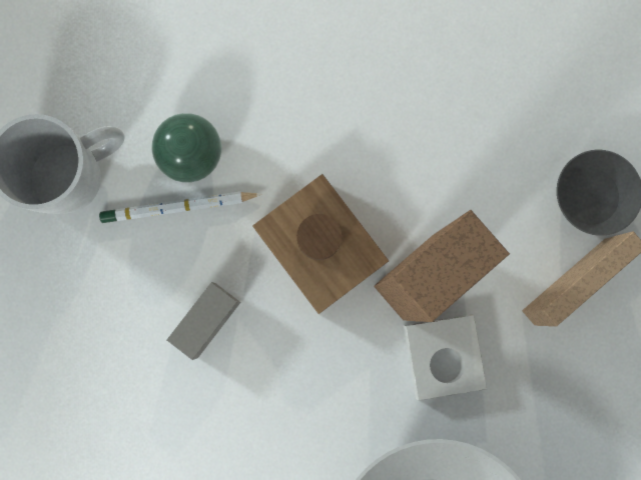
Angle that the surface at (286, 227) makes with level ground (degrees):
0
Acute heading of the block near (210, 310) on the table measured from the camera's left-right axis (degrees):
53
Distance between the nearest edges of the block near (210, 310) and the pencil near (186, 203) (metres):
0.064
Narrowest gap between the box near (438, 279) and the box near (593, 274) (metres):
0.061
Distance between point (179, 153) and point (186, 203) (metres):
0.057
